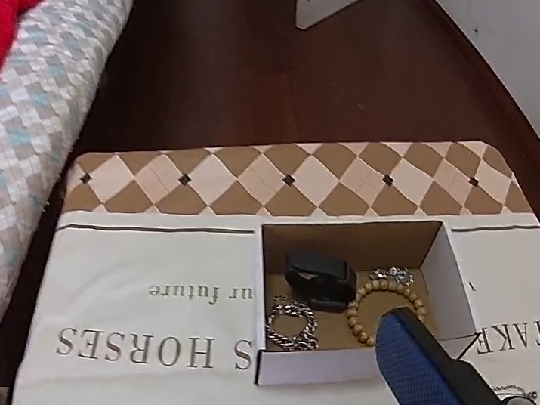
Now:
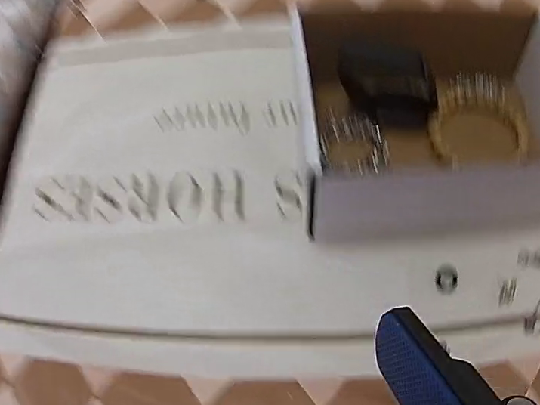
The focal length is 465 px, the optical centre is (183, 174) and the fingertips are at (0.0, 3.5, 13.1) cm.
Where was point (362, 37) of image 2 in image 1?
[304, 246]
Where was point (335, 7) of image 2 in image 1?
[289, 219]
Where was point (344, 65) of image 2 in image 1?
[288, 267]
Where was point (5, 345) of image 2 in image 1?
out of view
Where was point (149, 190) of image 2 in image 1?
[143, 344]
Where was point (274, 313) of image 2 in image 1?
out of view
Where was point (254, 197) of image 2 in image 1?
[218, 354]
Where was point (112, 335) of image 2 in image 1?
out of view
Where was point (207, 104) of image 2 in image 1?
[188, 285]
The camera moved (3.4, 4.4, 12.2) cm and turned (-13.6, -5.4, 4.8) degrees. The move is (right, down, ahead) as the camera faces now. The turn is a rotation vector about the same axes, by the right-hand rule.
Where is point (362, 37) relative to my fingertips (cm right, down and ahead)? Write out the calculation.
In image 1: (304, 246)
Lens distortion: too large to triangulate
Depth ≈ 27.4 cm
Right of the camera ≈ 11.5 cm
Down from the camera ≈ -8.8 cm
Offset = (right, down, depth) - fingertips = (11.5, -8.8, 27.4) - (0.0, 3.5, 13.1) = (11.5, -12.3, 14.3) cm
Would closing now pinch that exact spot? no
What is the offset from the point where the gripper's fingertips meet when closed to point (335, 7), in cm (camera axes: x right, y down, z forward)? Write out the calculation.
In image 1: (289, 219)
Lens distortion: too large to triangulate
Depth ≈ 26.0 cm
Right of the camera ≈ 9.3 cm
Down from the camera ≈ -10.2 cm
Offset = (right, down, depth) - fingertips = (9.3, -10.2, 26.0) - (0.0, 3.5, 13.1) = (9.3, -13.7, 12.9) cm
Would closing now pinch that exact spot? no
